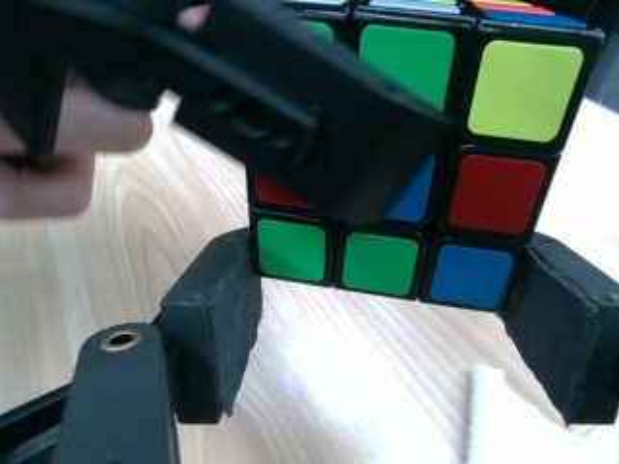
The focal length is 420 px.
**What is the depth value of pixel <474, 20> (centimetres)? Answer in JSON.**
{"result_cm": 6.2}

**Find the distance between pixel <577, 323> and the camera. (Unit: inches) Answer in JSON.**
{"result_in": 2.6}

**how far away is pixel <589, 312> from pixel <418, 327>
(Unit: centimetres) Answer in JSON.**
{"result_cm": 14.9}

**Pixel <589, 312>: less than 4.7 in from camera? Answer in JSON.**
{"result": true}

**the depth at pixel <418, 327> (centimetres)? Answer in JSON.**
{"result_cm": 20.8}

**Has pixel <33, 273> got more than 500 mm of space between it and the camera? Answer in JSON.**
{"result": false}

